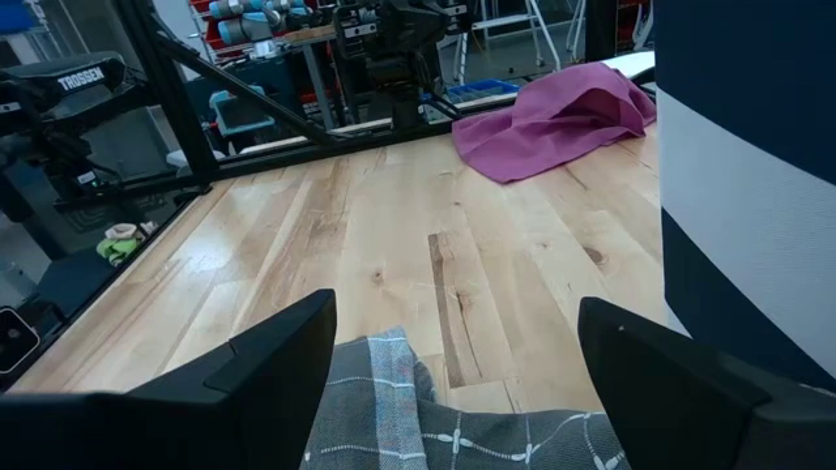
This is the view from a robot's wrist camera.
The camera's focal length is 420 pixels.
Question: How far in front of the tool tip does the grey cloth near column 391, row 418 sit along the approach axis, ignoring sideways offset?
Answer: Approximately 5.7 centimeters.

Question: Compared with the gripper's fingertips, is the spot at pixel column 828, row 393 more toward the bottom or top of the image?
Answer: Bottom.

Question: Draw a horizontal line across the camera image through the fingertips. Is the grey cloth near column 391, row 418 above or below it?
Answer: Below.

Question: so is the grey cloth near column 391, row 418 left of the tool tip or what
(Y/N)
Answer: Y

